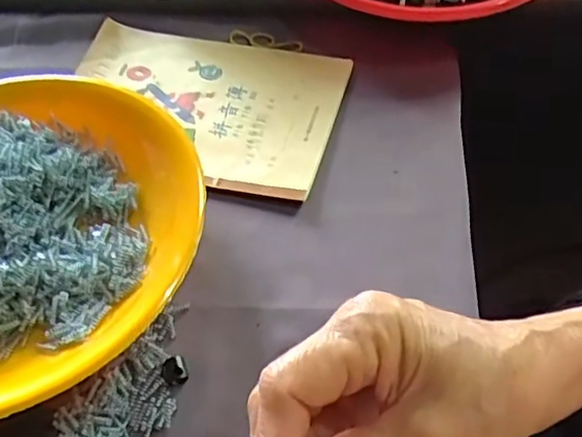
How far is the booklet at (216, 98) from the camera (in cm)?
46.3
